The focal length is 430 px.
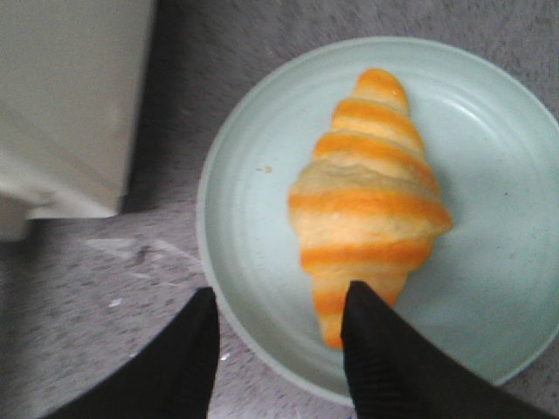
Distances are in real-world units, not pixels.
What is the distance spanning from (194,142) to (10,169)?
12.4 centimetres

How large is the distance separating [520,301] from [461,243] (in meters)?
0.040

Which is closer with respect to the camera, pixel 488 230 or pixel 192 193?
pixel 488 230

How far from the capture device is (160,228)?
26.3cm

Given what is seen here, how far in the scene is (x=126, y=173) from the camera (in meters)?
0.248

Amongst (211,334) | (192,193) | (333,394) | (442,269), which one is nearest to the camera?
(211,334)

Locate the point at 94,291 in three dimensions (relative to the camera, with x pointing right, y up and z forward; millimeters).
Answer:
(-111, -54, 254)

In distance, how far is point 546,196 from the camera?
23.0 cm

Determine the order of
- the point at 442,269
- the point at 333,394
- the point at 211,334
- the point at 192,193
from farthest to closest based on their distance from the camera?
the point at 192,193 > the point at 442,269 > the point at 333,394 > the point at 211,334

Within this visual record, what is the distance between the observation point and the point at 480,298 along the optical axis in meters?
0.226

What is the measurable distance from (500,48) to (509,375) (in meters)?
0.200

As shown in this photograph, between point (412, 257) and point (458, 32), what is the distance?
16.7 cm

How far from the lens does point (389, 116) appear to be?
233mm

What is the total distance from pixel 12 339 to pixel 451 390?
263 millimetres

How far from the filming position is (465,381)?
69 millimetres

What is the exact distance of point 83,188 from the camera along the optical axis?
0.205m

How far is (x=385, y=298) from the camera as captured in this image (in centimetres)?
21.1

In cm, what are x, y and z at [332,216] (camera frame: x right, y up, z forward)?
(2.4, -0.8, 20.8)

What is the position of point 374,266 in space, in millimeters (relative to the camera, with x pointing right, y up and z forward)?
(44, -32, 205)

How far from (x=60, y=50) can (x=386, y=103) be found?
0.165 meters

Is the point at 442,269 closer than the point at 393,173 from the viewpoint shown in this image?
No

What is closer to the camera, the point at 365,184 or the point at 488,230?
the point at 365,184

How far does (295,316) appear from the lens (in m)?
0.234
